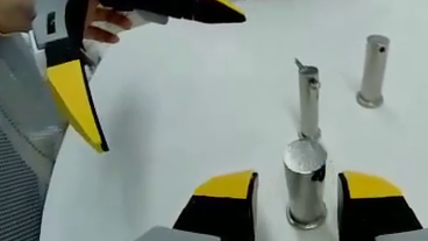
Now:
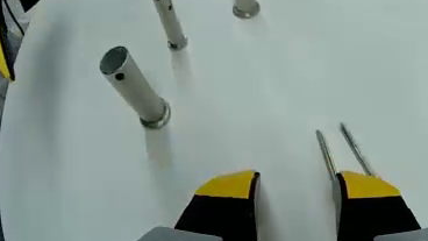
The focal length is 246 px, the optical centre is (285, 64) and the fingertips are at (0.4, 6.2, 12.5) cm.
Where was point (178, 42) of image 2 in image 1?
[313, 133]
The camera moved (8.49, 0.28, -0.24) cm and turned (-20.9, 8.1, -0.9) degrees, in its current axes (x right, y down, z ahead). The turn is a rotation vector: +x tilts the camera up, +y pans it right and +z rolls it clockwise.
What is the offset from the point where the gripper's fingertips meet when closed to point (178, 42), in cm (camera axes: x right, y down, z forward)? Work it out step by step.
Same point in image 1: (313, 133)
Lens distortion: too large to triangulate
Depth: about 19.4 cm
Right of the camera: about -9.1 cm
Down from the camera: about -1.8 cm
From the fingertips = (right, down, depth) - fingertips = (-9.1, -1.8, 19.4) - (0.4, 6.2, 12.5) = (-9.5, -8.0, 6.9) cm
Between the fingers? no
